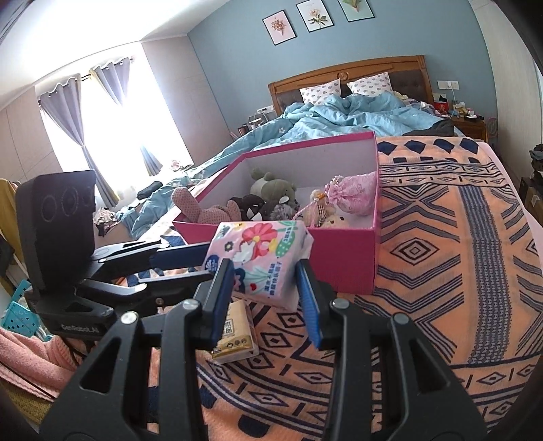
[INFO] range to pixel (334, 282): 21.7 centimetres
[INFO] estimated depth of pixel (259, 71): 210.7 centimetres
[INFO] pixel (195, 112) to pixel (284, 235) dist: 282.6 centimetres
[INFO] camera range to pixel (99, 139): 174.5 centimetres
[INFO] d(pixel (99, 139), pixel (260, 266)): 263.9 centimetres
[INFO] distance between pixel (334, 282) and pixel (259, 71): 260.2 centimetres
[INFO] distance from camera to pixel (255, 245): 13.0 centimetres
